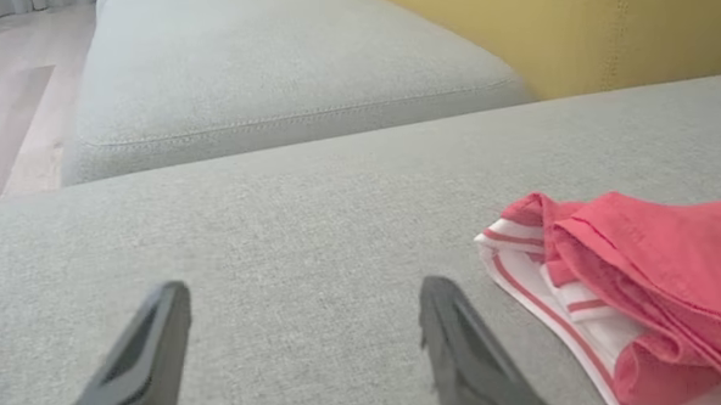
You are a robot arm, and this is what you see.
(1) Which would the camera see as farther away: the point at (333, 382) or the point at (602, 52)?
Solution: the point at (602, 52)
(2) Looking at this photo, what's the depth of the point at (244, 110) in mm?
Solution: ~654 mm
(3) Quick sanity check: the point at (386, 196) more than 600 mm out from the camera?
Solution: no
